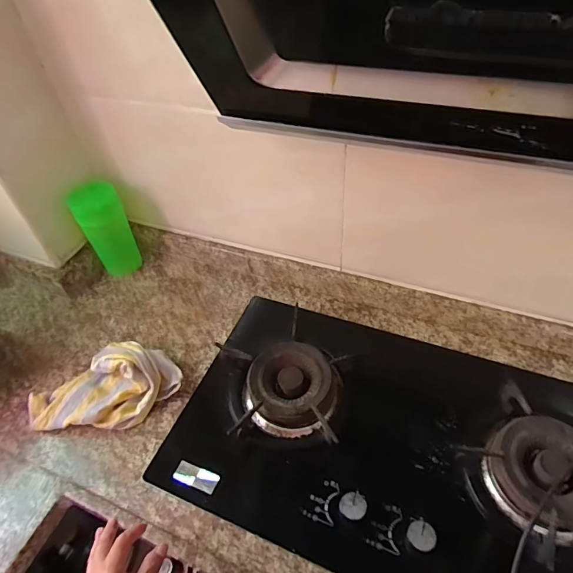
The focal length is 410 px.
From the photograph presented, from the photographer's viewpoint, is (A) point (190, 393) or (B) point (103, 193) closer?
(A) point (190, 393)

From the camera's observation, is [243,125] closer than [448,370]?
Yes

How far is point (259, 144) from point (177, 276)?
0.38 meters

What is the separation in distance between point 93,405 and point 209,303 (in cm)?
30.1

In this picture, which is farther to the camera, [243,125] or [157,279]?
[157,279]

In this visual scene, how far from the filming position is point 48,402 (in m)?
0.71

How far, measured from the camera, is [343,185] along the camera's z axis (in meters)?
0.70

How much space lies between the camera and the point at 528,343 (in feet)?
2.46

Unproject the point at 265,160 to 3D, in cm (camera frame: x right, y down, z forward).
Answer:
(-4.0, -23.5, 76.5)

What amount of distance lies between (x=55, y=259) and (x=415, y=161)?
755 mm

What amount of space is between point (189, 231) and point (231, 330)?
27.1cm

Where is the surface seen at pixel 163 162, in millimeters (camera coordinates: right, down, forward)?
(-255, -257, 849)

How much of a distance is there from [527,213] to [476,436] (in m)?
0.36

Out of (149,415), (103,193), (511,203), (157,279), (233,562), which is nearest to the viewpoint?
(233,562)

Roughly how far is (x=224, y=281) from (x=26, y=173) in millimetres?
430

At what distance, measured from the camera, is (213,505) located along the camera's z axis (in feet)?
1.99

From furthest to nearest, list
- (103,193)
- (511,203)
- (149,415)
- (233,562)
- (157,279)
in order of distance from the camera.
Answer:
(157,279)
(103,193)
(149,415)
(511,203)
(233,562)

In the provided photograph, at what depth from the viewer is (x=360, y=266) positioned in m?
0.82

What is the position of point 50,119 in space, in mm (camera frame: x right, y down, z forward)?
(-441, -312, 765)

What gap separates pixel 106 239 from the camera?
0.88 meters

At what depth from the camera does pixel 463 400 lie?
0.66 metres

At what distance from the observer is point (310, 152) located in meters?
0.69

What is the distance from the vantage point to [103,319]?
861 mm
